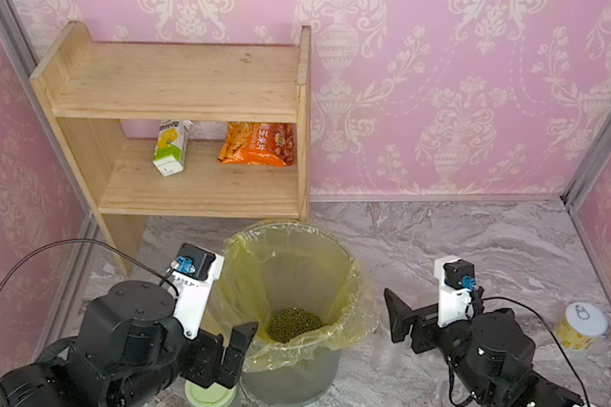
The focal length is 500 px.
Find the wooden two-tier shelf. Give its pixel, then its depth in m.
(115, 176), 0.979 m
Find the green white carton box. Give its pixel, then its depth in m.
(169, 157), 0.942 m
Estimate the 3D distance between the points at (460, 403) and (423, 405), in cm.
24.4
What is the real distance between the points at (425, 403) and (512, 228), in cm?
50.0
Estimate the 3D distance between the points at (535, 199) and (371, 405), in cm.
71.0
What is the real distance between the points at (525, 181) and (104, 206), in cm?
97.0
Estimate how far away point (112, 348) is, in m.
0.40
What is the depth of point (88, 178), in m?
0.87
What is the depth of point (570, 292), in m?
1.06
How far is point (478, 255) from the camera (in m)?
1.12
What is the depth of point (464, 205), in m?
1.22
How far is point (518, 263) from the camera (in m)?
1.11
